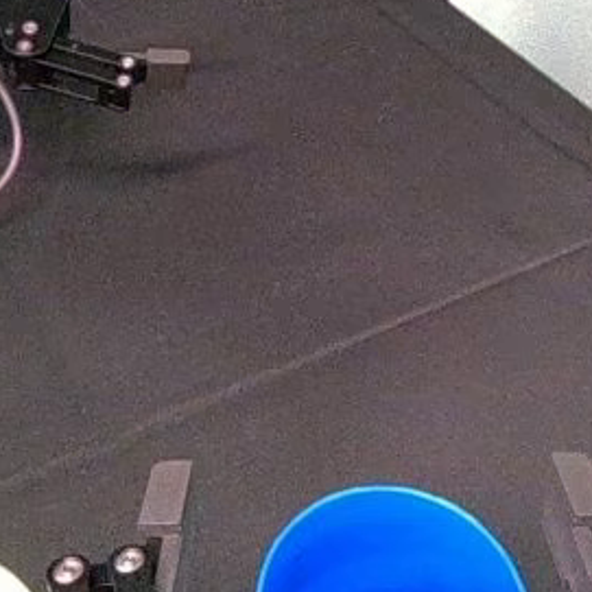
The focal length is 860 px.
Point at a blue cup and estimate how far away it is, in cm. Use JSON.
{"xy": [383, 573], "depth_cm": 24.3}
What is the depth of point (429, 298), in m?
0.398
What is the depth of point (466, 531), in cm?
22.8
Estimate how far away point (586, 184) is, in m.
0.472
